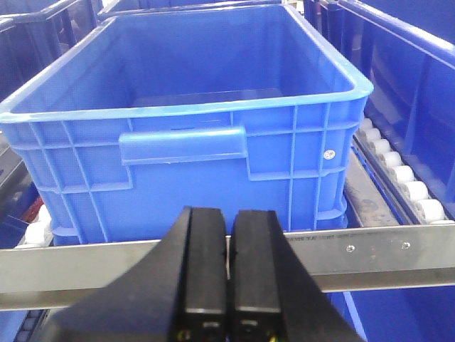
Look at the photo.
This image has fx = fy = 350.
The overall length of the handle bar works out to 10 cm.
